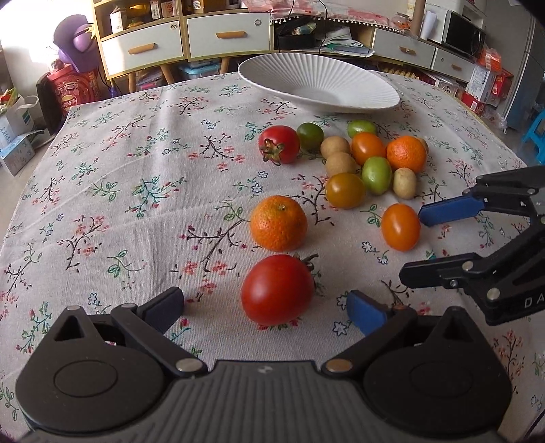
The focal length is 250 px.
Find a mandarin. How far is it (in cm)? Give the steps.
Position in the image: (278, 223)
Edge pixels: (249, 223), (307, 223)
Apparent size = 307 − 249 = 58 px
Real size ≈ 3.6 cm
Distance = focal length × real size / apparent size = 250 × 3.6 / 58 = 15.5 cm
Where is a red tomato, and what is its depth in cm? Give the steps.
Position in the image: (277, 289)
Edge pixels: (240, 297), (313, 282)
Apparent size = √((313 − 240)² + (297 − 282)²) = 75 px
Real size ≈ 3.8 cm
Distance = focal length × real size / apparent size = 250 × 3.8 / 75 = 12.7 cm
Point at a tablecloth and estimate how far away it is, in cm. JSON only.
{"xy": [118, 190], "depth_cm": 20.3}
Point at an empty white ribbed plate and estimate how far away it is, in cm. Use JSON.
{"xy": [354, 79], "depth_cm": 31.3}
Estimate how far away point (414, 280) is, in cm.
13.5
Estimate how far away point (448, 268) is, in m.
0.110
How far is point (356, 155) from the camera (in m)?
0.218
